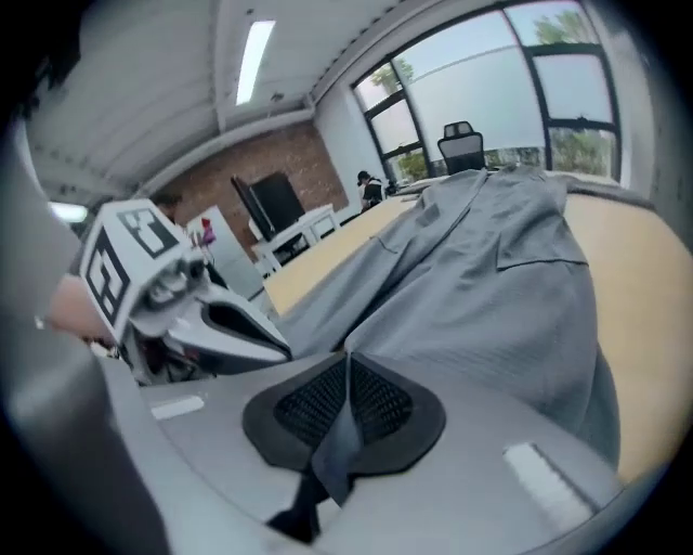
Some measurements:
- pixel <375, 182> or pixel <321, 314> farther away: pixel <375, 182>
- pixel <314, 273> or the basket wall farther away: no basket wall in view
